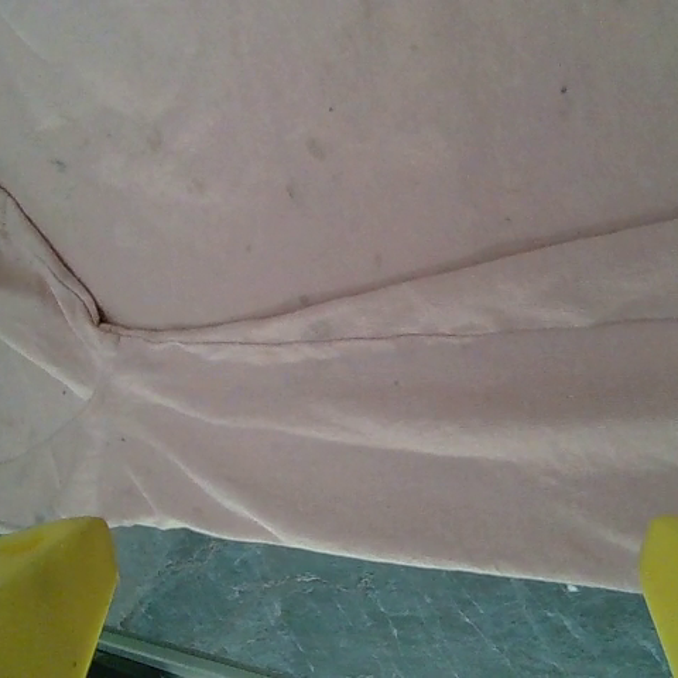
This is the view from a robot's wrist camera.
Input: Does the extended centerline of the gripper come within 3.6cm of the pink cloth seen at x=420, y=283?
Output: yes
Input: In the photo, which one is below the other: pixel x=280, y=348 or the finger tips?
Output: the finger tips
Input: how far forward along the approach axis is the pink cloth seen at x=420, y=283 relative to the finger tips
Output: 4.2in
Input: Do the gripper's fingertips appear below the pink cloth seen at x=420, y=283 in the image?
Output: yes
